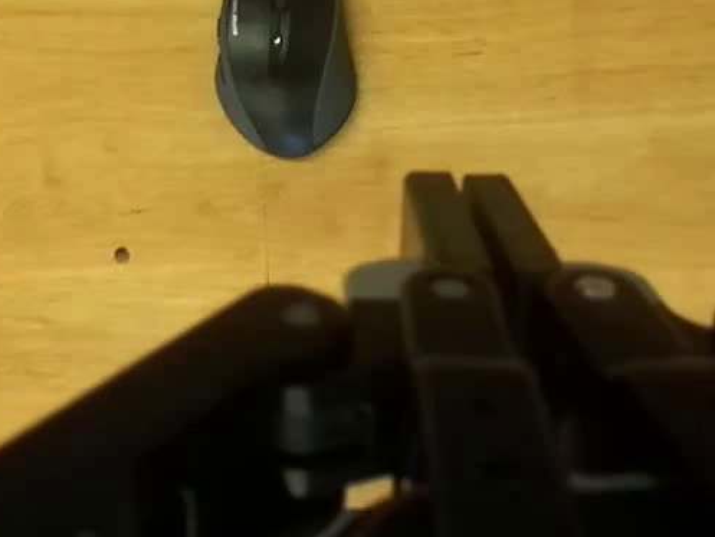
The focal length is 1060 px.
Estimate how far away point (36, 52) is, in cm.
56.3
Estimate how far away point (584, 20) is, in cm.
52.3
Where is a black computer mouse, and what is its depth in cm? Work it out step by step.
Pixel: (285, 52)
Edge pixels: (219, 56), (351, 56)
Size in the image = 351 − 219 = 132 px
Actual size ≈ 6.6 cm
Distance = focal length × actual size ÷ size in the image = 1060 × 6.6 ÷ 132 = 53.0 cm
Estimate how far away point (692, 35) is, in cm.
51.7
